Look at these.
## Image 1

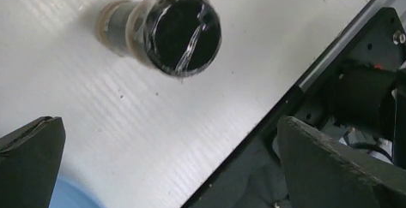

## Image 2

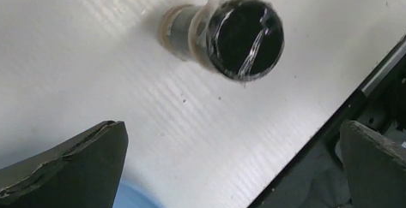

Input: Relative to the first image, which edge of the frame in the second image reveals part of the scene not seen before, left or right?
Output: left
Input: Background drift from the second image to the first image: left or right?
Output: left
